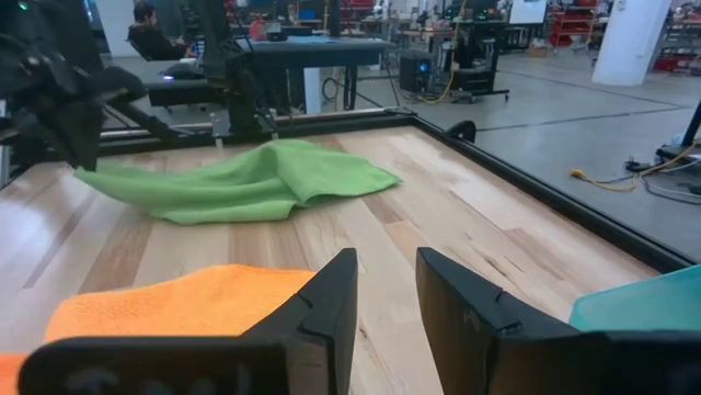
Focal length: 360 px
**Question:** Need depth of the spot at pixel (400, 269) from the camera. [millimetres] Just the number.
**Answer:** 351

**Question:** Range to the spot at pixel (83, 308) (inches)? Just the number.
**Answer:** 10.0

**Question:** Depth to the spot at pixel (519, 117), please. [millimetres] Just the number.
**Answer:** 4041

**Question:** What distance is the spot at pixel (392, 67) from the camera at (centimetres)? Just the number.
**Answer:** 506.6

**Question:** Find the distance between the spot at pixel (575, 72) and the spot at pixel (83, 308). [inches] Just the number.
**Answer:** 275.4

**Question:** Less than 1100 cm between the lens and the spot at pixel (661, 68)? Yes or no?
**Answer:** yes

